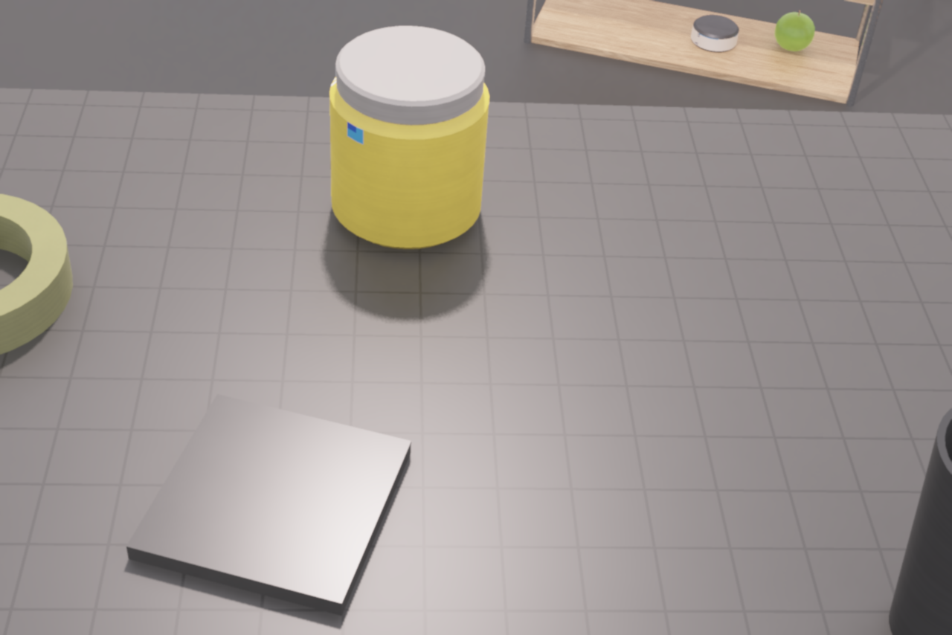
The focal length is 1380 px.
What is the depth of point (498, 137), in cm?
86.0
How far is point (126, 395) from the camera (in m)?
0.674
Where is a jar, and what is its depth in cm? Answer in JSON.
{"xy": [407, 136], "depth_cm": 71.5}
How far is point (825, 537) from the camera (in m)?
0.633
